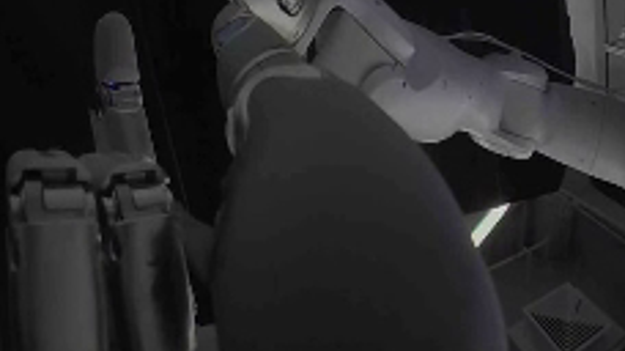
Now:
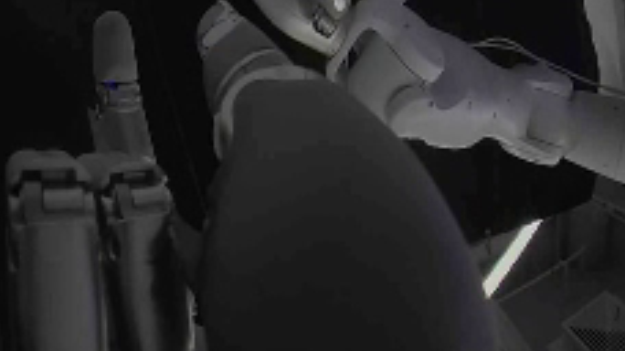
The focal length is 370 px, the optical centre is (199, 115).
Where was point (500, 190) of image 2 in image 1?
[470, 170]
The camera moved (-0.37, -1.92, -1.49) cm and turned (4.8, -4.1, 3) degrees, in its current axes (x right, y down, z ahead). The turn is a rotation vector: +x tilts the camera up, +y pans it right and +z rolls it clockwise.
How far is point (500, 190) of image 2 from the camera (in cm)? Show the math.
Match in image 1: (470, 170)
Lens distortion: too large to triangulate
Estimated depth ~ 108.3 cm
